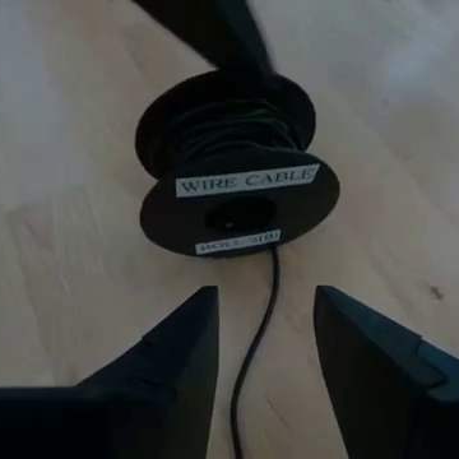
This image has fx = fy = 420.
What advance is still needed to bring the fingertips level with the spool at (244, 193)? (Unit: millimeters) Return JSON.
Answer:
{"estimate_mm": 30}
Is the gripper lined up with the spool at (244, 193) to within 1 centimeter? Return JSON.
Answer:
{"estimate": false}
